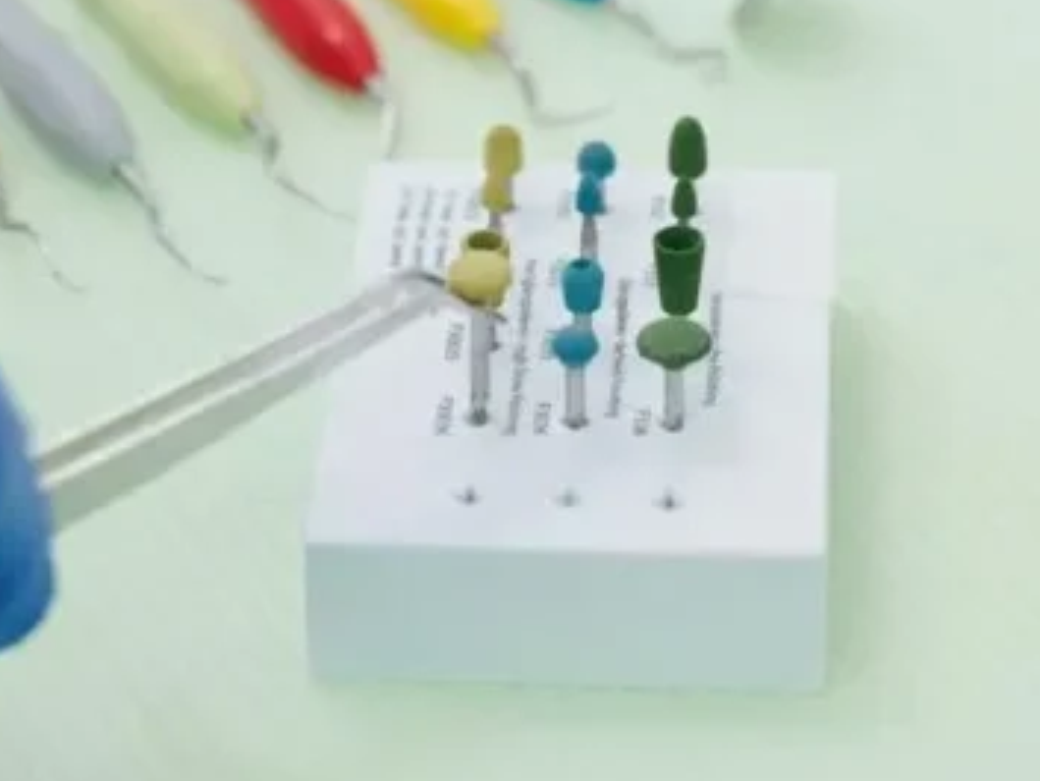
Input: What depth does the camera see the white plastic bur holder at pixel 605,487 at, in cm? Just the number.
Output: 56.7
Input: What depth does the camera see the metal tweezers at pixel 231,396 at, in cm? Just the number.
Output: 55.8
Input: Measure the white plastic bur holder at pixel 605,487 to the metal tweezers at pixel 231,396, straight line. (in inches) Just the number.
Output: 1.9
